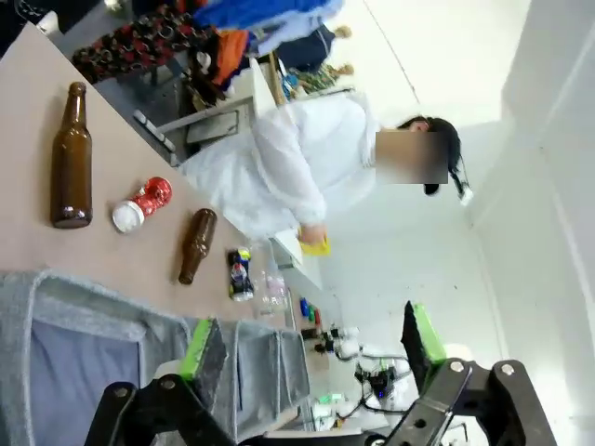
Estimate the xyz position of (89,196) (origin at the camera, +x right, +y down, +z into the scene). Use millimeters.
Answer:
(-246, -37, 347)

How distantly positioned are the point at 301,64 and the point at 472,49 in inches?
96.15

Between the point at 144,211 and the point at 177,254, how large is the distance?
0.510 ft

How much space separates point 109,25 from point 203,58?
65.7cm

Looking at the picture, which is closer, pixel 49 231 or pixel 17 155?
pixel 17 155

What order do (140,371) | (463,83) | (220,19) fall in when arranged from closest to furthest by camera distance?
(140,371)
(220,19)
(463,83)

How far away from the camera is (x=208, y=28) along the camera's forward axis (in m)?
1.17

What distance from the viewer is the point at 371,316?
3.85m

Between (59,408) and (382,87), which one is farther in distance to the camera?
(382,87)

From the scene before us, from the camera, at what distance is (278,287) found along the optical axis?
1.27m

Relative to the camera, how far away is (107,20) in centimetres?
146.9

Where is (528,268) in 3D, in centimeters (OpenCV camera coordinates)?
(206.8, 35.8, 251.8)

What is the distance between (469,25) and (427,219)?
2749 millimetres

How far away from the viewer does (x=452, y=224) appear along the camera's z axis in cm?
395.2

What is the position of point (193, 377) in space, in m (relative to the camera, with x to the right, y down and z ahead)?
(-0.034, 0.049, 0.099)

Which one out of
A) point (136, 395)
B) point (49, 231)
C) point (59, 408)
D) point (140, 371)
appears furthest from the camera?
point (140, 371)

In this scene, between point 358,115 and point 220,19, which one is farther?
point 220,19

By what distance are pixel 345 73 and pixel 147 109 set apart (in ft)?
7.42

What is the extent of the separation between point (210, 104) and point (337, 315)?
2848mm

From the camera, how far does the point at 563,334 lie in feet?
6.44

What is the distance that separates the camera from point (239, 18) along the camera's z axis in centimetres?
110.0

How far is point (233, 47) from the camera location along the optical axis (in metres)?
1.93

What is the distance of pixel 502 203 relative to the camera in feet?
9.31
